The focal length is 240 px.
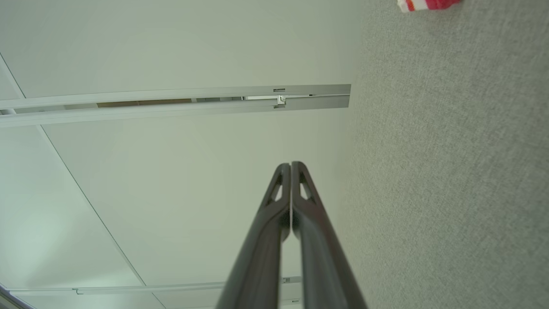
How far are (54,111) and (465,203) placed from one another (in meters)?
0.976

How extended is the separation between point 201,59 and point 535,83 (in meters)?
0.683

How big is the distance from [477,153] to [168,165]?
0.825 m

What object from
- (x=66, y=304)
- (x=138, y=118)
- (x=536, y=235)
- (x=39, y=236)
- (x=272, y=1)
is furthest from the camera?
(x=66, y=304)

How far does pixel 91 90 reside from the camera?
2.267ft

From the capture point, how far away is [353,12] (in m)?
0.601

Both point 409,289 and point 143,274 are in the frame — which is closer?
point 409,289

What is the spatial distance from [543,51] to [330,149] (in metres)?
0.723

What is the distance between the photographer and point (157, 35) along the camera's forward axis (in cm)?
62.2

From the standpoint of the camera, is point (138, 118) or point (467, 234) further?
point (138, 118)

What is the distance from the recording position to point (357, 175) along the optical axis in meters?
0.362

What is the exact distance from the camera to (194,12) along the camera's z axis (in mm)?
597

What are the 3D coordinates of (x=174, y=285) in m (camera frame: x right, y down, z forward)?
(-0.495, 0.650, 1.200)

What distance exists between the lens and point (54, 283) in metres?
1.176

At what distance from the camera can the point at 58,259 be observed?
42.11 inches

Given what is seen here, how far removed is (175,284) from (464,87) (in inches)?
54.84

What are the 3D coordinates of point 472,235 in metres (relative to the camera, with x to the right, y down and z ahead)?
(0.133, 0.055, 0.153)

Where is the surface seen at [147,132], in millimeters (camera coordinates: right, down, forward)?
(-393, -69, 746)

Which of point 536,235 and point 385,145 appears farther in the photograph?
point 385,145

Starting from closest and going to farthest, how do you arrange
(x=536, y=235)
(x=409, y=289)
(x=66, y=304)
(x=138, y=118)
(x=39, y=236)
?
1. (x=536, y=235)
2. (x=409, y=289)
3. (x=138, y=118)
4. (x=39, y=236)
5. (x=66, y=304)

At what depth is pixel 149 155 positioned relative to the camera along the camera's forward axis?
78.9cm

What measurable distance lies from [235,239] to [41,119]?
2.557 ft

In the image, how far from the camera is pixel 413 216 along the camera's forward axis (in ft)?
0.706
